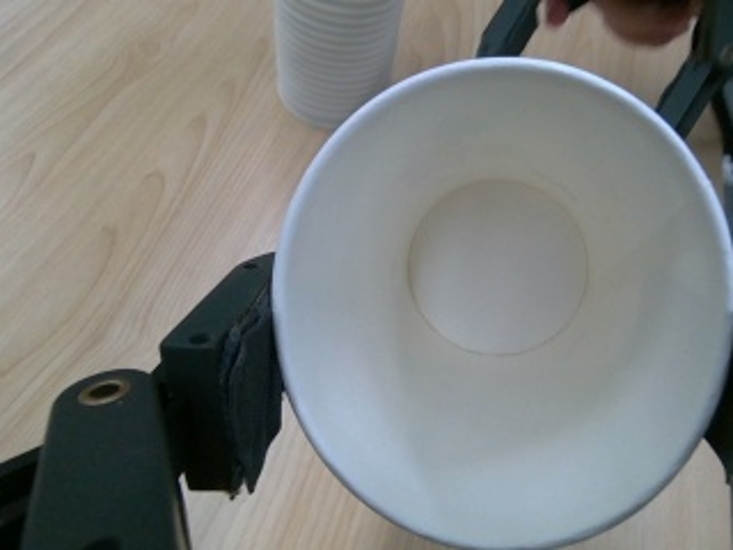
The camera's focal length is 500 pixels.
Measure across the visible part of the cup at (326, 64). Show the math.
True size ≈ 6.7 cm
Endpoints: (278, 64), (390, 64)
Apparent size = 390 - 278 = 112 px
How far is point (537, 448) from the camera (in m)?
0.092
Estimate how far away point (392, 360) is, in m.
0.104
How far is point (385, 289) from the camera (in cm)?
11.6
